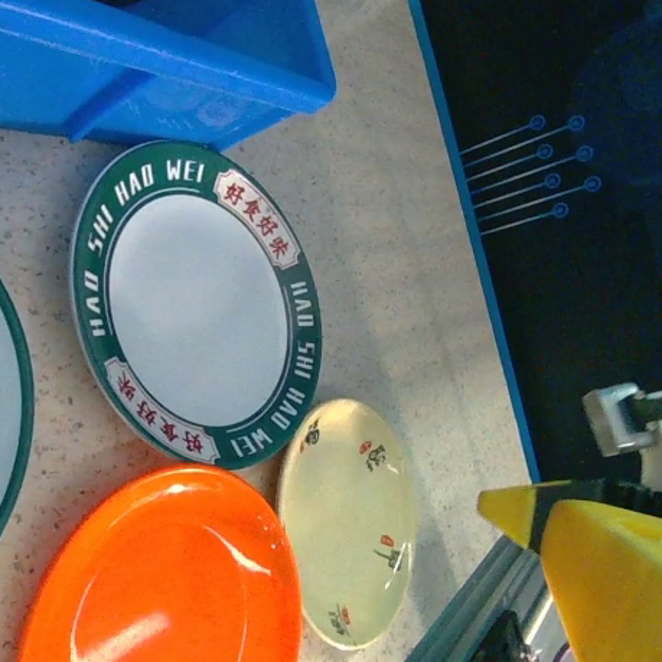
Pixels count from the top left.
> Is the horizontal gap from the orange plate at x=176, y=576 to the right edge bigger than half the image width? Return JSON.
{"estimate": "yes"}
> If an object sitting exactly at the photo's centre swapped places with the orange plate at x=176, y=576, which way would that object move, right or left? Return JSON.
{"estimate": "left"}
